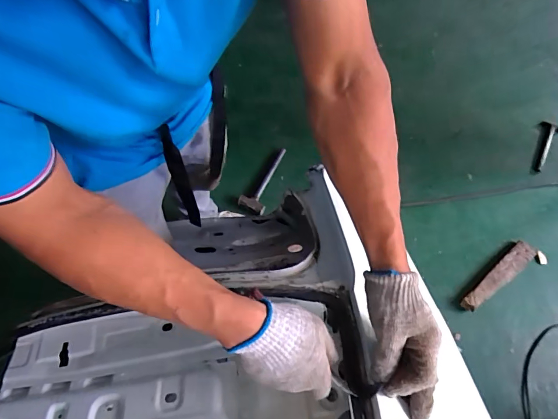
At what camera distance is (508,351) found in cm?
129.0

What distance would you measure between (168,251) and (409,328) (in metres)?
0.270

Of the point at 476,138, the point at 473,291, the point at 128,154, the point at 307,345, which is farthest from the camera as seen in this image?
the point at 476,138

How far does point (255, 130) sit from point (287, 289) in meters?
1.137

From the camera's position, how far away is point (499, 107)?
189.5 centimetres

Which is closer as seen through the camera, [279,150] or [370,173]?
[370,173]

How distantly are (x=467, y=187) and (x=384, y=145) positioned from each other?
1.388m

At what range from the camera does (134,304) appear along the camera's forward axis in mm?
339

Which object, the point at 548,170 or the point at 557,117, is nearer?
the point at 548,170

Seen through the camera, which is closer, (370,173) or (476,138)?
(370,173)

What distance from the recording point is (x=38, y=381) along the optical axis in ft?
1.834

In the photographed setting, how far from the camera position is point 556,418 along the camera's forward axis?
1195 millimetres

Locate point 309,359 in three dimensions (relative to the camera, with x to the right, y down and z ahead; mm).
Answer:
(32, 156, 373)

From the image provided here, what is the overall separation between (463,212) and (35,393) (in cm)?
151.0

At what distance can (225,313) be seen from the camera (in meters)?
0.348

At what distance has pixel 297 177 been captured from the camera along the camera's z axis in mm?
1482

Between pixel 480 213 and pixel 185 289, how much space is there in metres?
1.487

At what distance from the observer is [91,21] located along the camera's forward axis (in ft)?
0.759

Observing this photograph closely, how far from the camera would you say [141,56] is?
28.1 cm

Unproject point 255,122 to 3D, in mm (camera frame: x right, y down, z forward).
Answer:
(-105, -387, 1600)

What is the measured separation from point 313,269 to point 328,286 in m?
0.060

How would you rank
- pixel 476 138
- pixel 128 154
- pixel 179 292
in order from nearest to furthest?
pixel 179 292 → pixel 128 154 → pixel 476 138

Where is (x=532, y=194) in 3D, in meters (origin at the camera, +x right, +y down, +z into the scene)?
(1.111, -0.065, 1.566)
